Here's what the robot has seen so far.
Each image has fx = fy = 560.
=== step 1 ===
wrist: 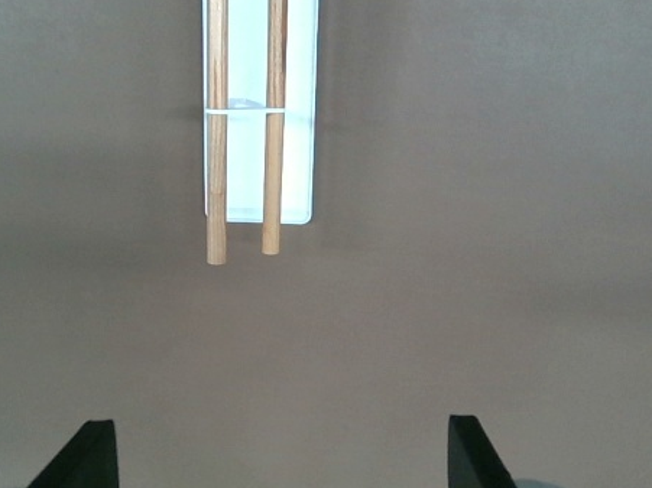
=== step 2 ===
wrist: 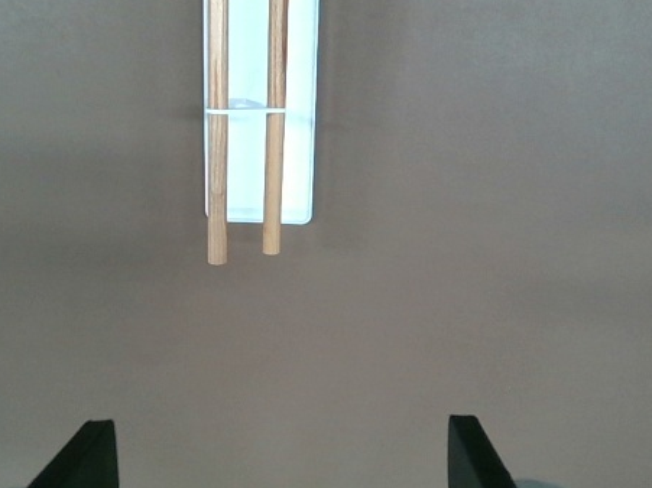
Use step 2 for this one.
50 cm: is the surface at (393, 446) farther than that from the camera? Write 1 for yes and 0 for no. 1
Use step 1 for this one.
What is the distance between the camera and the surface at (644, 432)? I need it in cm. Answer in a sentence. I'd say 64 cm.
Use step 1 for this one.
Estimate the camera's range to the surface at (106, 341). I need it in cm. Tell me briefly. About 60 cm from the camera.
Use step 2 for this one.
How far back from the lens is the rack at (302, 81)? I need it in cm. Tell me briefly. Depth: 52 cm.
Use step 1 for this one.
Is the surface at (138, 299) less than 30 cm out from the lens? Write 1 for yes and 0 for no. 0
